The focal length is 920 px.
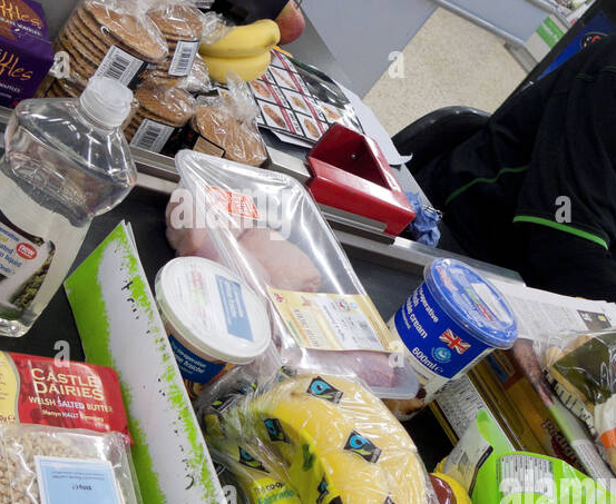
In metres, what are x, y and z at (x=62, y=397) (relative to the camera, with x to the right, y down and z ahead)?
(-0.25, 0.15, 0.91)

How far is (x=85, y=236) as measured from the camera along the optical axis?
1.15 metres

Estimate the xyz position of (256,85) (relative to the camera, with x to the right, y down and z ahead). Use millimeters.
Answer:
(-121, -384, 2123)

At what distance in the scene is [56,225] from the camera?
99cm

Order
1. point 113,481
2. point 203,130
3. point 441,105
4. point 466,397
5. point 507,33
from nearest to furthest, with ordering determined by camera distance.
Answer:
1. point 113,481
2. point 466,397
3. point 203,130
4. point 507,33
5. point 441,105

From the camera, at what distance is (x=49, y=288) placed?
1041 millimetres

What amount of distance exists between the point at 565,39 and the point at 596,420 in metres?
2.69

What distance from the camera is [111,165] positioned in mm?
1049

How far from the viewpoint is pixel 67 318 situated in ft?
3.72

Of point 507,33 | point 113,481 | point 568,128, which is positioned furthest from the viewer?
point 507,33

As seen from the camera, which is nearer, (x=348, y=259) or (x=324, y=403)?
(x=324, y=403)

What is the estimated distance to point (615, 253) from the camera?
261 cm

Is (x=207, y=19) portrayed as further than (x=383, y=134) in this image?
No

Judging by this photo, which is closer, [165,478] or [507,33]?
[165,478]

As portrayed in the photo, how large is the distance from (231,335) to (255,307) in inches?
2.9

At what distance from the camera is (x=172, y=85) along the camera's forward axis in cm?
161

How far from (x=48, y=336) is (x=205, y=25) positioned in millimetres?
935

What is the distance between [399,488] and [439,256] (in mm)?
921

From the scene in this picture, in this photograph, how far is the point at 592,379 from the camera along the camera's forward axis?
1.37m

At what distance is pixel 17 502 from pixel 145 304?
0.29 meters

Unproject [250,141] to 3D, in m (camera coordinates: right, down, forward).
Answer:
(-0.11, -0.21, 1.75)

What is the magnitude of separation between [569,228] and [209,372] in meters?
1.33

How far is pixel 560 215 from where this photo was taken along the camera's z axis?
2.20 m
